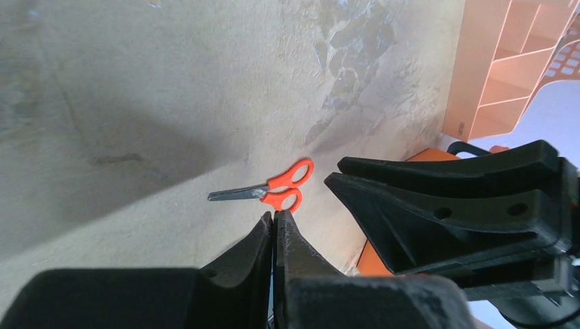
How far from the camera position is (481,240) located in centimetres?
14.6

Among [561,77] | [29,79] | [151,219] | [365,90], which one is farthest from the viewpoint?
[561,77]

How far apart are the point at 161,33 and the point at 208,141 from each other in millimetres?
54

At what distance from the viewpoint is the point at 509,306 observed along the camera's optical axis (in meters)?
0.160

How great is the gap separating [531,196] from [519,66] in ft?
1.142

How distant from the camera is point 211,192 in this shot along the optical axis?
165mm

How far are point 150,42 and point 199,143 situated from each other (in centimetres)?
5.0

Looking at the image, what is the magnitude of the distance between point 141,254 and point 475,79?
1.374 feet

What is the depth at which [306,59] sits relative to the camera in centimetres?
17.3

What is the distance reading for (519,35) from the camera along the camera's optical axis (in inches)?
12.98

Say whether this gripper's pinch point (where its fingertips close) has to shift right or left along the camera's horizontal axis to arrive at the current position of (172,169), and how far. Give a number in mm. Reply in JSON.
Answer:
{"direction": "left", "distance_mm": 50}

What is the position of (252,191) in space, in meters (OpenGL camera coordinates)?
(-0.027, -0.016, -0.191)

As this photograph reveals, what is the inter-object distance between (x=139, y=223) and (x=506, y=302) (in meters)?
0.197

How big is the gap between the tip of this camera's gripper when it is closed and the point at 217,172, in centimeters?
4.3

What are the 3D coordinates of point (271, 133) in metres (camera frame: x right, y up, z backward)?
(-0.014, 0.021, -0.180)

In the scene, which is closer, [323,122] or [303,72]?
[303,72]

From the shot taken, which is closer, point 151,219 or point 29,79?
point 29,79

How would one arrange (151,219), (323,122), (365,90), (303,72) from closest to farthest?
(151,219)
(303,72)
(323,122)
(365,90)

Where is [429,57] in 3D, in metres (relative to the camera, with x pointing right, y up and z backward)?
(0.144, 0.116, -0.311)

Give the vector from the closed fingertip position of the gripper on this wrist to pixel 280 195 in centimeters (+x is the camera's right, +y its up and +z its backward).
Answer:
(-0.2, 0.5, -6.7)

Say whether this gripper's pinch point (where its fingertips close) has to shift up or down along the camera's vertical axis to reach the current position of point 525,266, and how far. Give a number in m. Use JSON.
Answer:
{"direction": "down", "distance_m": 0.022}

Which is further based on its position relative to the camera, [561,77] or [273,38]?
[561,77]

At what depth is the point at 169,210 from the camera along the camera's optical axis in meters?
0.148

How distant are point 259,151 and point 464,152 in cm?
48.9

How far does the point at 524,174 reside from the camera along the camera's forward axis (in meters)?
0.150

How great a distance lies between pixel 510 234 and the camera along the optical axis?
0.438 ft

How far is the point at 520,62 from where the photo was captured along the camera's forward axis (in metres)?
0.378
